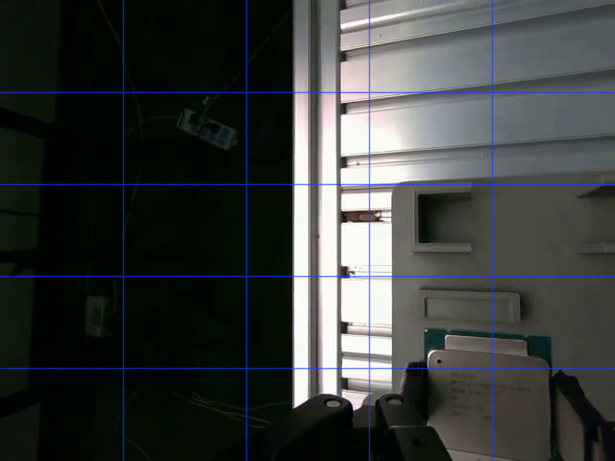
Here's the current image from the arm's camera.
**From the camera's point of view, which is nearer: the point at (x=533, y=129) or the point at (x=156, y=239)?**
the point at (x=533, y=129)

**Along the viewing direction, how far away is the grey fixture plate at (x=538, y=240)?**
about 0.214 m

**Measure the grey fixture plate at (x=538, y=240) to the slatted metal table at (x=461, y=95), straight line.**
about 0.098 m

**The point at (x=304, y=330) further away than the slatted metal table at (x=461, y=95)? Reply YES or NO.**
YES

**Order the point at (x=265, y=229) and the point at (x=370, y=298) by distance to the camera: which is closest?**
the point at (x=370, y=298)

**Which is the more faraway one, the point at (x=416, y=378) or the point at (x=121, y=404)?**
the point at (x=121, y=404)

